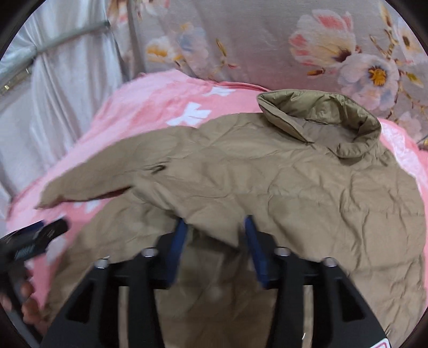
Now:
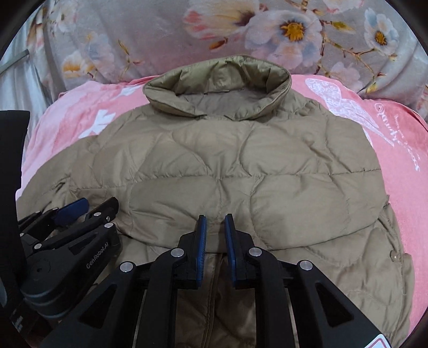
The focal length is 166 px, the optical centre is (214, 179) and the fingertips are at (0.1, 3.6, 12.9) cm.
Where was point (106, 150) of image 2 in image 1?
[222, 148]
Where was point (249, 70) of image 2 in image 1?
[348, 111]
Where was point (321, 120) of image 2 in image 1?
[393, 171]
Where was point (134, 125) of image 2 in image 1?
[246, 132]
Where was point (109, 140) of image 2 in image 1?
[220, 138]
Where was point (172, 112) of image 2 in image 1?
[286, 132]
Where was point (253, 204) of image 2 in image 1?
[365, 232]
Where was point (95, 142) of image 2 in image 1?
[199, 135]
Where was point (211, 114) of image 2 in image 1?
[316, 142]
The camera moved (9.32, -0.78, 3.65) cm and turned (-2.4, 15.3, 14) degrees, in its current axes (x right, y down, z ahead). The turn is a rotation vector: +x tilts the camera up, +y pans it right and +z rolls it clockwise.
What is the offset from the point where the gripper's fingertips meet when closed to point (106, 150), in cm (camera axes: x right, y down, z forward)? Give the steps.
Match in image 1: (222, 148)
Lens distortion: too large to triangulate
Estimated depth ≈ 20.1 cm
Right of the camera ≈ -15.7 cm
Down from the camera ≈ -4.3 cm
Offset = (right, down, depth) - fingertips = (-15.7, -4.3, 20.1) - (0.1, 3.6, 12.9) = (-15.8, -7.9, 7.2) cm
Between the fingers? no
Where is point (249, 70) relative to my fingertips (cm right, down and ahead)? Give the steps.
Match in image 1: (348, 111)
Lens distortion: too large to triangulate
Estimated depth ≈ 22.6 cm
Right of the camera ≈ 5.7 cm
Down from the camera ≈ -17.9 cm
Offset = (right, down, depth) - fingertips = (5.7, -17.9, 22.6) - (0.1, 3.6, 12.9) = (5.6, -21.5, 9.7) cm
Between the fingers? no
